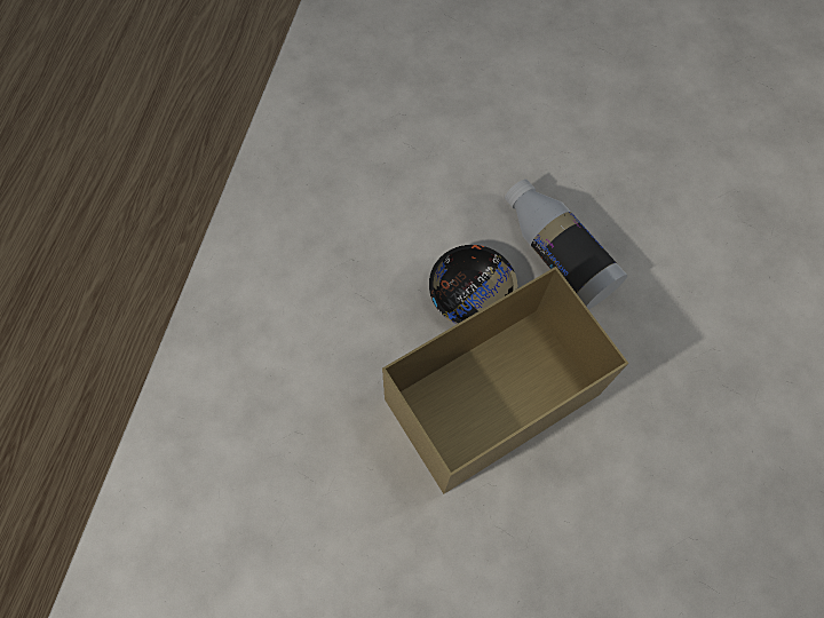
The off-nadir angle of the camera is 22 deg.
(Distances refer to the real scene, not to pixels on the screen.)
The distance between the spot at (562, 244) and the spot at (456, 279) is 11.2 cm.
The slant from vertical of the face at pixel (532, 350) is 90 deg.
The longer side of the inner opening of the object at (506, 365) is 17.4 cm.
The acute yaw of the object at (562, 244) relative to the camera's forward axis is 38 deg.
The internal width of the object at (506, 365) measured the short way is 10.0 cm.
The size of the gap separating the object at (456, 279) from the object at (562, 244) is 3.1 cm.
